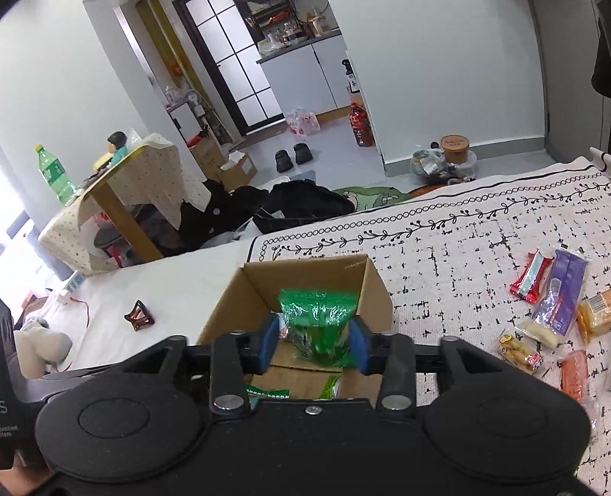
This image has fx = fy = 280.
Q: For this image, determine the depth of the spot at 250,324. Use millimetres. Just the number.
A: 322
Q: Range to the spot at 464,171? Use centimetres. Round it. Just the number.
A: 109
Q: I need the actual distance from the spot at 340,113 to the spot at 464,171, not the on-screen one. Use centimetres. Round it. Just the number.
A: 150
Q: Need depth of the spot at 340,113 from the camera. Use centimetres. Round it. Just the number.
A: 226
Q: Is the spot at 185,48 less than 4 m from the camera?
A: yes
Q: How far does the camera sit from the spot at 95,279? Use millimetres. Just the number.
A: 755
